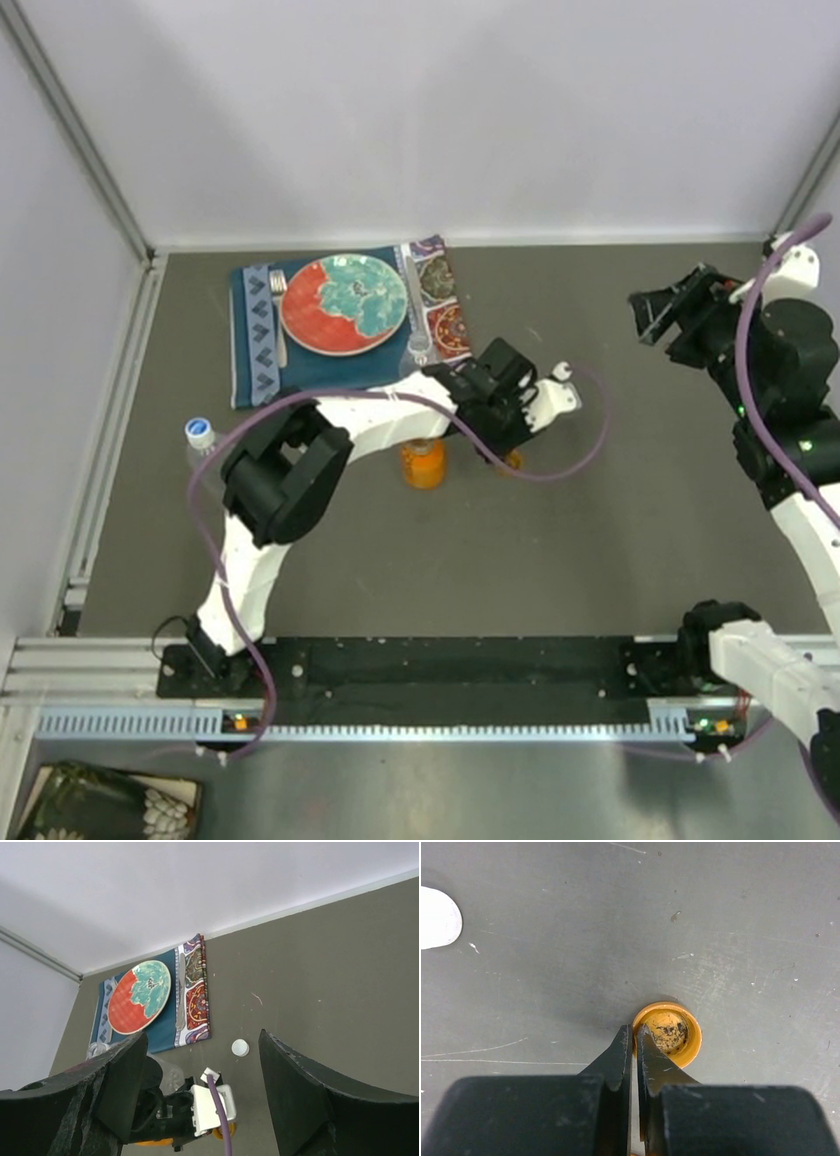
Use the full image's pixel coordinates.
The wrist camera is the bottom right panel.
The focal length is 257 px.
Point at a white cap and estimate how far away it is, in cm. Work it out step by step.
Pixel: (437, 917)
Opposite edges: (441, 891), (441, 946)
Apparent size = 946 - 891 = 55 px
True size ≈ 2.8 cm
Distance from the camera = focal length * true size / apparent size = 257 * 2.8 / 55 = 13.1 cm
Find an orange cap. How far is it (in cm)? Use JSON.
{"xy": [669, 1033], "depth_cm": 15.3}
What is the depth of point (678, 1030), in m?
0.152
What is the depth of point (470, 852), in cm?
12.8
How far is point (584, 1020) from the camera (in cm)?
15.4
